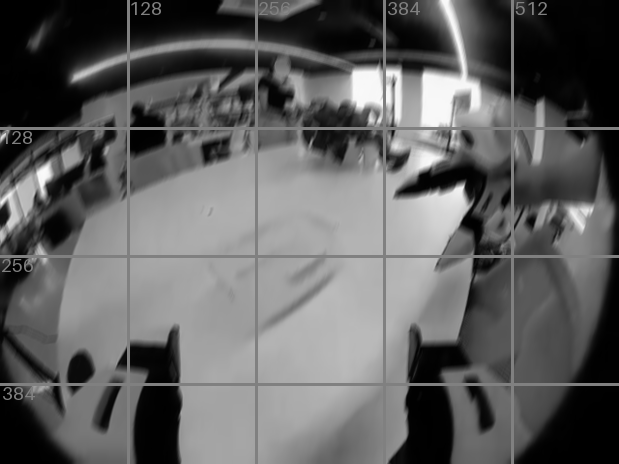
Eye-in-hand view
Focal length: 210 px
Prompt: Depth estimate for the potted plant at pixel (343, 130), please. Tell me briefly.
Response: Looks like 689 mm.

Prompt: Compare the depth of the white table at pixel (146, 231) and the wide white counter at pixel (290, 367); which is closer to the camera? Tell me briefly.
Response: The wide white counter is the nearer one.

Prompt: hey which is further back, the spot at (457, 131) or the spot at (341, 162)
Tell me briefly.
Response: the spot at (341, 162)

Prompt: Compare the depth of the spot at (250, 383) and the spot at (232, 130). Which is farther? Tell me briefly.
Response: I'd go with the spot at (232, 130).

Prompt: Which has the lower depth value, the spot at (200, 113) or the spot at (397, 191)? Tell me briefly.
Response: It looks like the spot at (397, 191) is nearer.

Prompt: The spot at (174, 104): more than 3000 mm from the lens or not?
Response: Yes.

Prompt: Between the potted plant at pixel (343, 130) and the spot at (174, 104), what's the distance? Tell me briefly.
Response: Close to 5407 mm.

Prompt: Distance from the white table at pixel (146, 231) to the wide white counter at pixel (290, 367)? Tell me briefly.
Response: Somewhere around 501 mm.

